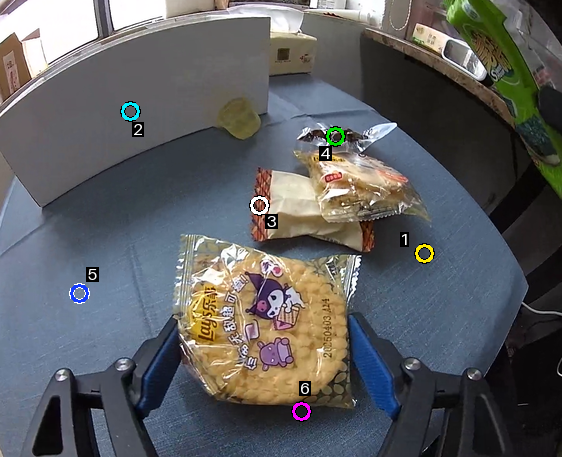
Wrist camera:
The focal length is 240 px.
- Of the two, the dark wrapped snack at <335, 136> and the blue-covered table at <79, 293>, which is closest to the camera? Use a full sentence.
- Between the dark wrapped snack at <335, 136> and the blue-covered table at <79, 293>, the one closer to the camera is the blue-covered table.
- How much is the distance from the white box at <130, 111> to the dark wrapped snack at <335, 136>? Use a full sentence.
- The dark wrapped snack at <335, 136> lies at a distance from the white box at <130, 111> of about 182 mm.
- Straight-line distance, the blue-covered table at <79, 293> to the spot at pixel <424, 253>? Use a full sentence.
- As the crow flies, the blue-covered table at <79, 293> to the spot at pixel <424, 253> is 256 mm.
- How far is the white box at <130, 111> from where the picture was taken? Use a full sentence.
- The depth at the white box at <130, 111> is 166 mm.
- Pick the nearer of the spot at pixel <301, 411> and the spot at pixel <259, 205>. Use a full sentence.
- In the comparison between the spot at pixel <301, 411> and the spot at pixel <259, 205>, the closer to the camera is the spot at pixel <301, 411>.
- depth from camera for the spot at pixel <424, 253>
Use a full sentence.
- From the look of it, the spot at pixel <424, 253> is 160 mm from the camera.
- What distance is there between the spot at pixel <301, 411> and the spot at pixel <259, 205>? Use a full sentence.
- The spot at pixel <301, 411> and the spot at pixel <259, 205> are 128 mm apart.
